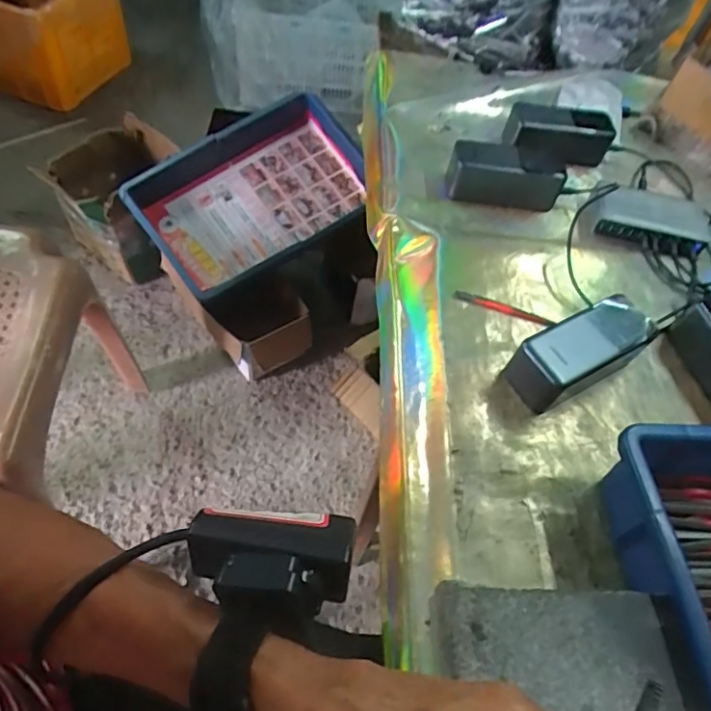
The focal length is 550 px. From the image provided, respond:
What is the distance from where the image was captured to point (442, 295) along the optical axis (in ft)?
1.773

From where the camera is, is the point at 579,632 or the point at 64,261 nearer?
the point at 579,632

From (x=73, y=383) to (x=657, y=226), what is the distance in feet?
3.206

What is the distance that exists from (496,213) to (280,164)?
56.2cm

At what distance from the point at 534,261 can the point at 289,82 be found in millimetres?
1009

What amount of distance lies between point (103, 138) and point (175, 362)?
1.527 feet

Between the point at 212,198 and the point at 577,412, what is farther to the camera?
the point at 212,198

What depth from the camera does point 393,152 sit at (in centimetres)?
66.9

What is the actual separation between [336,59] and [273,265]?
0.688 metres

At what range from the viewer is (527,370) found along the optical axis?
1.542 feet

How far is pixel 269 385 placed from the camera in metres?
1.069

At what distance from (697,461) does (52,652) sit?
17.36 inches

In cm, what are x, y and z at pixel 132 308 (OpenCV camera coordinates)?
(-45.5, -9.5, 111.3)

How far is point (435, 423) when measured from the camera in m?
0.462

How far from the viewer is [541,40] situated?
31.13 inches

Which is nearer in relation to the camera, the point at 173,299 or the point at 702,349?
the point at 702,349

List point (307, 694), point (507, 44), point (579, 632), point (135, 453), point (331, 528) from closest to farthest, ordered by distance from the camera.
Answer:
point (307, 694) → point (331, 528) → point (579, 632) → point (507, 44) → point (135, 453)

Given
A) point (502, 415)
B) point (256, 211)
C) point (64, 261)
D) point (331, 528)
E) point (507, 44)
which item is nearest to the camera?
point (331, 528)

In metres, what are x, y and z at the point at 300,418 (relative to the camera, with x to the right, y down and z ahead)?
(-0.106, 0.120, 1.040)

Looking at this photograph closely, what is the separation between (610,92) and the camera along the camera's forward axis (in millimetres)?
760

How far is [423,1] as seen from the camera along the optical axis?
0.773 metres

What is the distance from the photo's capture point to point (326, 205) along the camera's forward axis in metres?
1.067

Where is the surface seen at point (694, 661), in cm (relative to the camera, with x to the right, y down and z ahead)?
(20.4, 18.5, 32.9)
